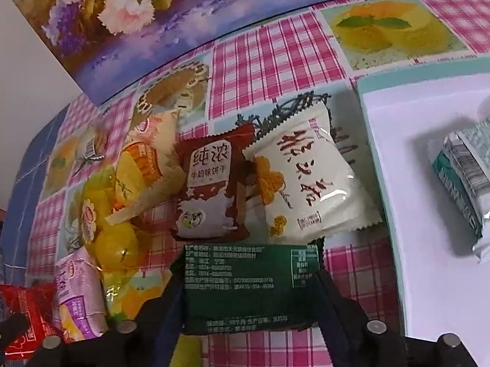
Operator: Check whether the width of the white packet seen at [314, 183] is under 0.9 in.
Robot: no
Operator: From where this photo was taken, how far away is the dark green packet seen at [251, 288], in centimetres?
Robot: 11.5
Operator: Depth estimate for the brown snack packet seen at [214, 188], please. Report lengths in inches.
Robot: 6.6
